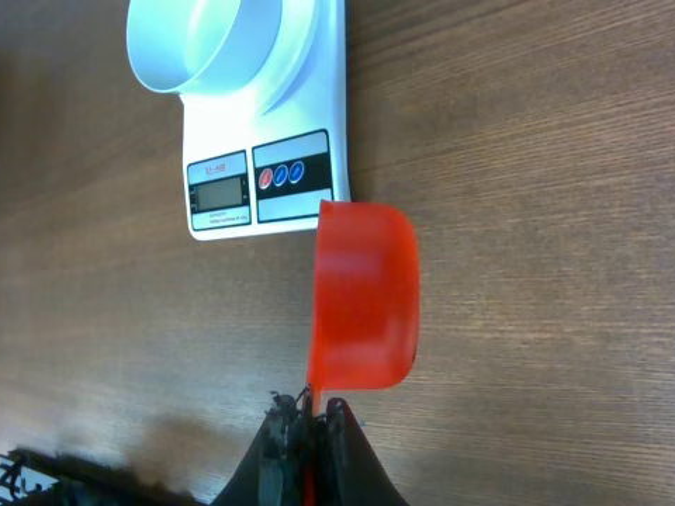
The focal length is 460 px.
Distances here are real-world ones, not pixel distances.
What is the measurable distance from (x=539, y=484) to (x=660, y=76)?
206mm

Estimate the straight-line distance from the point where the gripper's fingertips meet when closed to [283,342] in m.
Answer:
0.243

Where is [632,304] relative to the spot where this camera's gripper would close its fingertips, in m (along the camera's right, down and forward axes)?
(0.142, -0.011, 0.123)

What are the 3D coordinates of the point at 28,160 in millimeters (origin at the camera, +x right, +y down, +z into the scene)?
(-419, -125, 597)

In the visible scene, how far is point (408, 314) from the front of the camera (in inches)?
3.90

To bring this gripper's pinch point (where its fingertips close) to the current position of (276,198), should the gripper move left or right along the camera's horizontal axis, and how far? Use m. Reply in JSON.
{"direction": "left", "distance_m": 0.039}

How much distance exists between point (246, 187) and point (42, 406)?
0.422 meters

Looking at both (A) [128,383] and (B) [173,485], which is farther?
(A) [128,383]

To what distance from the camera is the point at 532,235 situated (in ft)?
0.800

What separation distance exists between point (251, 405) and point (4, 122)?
612mm

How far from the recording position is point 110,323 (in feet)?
1.513

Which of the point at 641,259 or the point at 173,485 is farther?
the point at 173,485

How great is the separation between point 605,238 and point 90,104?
532mm

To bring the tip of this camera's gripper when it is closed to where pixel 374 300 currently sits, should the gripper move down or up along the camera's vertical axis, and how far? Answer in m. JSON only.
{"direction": "up", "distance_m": 0.025}

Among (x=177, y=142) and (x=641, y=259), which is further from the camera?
(x=177, y=142)

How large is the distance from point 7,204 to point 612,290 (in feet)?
2.400

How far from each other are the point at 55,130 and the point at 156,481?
438 millimetres

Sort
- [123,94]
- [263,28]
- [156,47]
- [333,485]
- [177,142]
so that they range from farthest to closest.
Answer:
[123,94] → [177,142] → [156,47] → [263,28] → [333,485]

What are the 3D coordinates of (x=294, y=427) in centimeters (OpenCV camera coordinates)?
(-0.7, 3.0, 7.7)

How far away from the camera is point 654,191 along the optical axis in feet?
0.707

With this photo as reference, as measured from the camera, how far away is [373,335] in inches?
3.81

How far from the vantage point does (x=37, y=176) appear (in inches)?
22.85

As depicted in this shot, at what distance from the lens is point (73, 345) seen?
50.1 cm

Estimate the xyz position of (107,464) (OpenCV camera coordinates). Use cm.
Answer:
(-23.3, 21.5, 45.0)

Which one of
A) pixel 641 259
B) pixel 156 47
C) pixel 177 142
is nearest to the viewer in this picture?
pixel 641 259

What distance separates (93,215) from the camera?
49.4 centimetres

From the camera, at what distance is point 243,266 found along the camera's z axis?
359 millimetres
